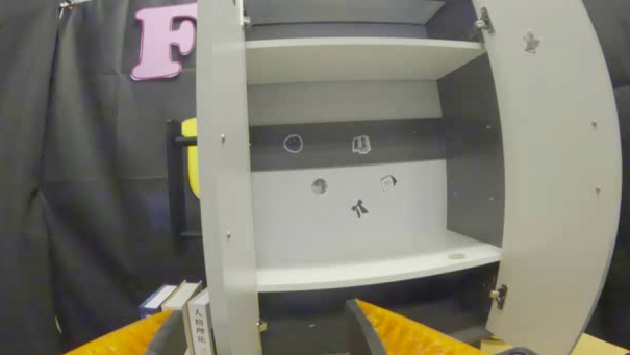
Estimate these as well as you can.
| deeper of the shoe cabinet seen at (356, 110) and the surface at (514, 102) | the shoe cabinet seen at (356, 110) |
| closer to camera (the surface at (108, 180) vs the surface at (279, 99)) | the surface at (279, 99) |
| the surface at (290, 165) depth value | 30.5cm |
| the surface at (469, 245) z-depth | 26.8cm |
| the surface at (91, 101) range from camera | 34.5cm |
| the shoe cabinet seen at (356, 110)–the surface at (108, 180) distance | 30.9cm |
| depth of the surface at (294, 281) | 23.7cm |
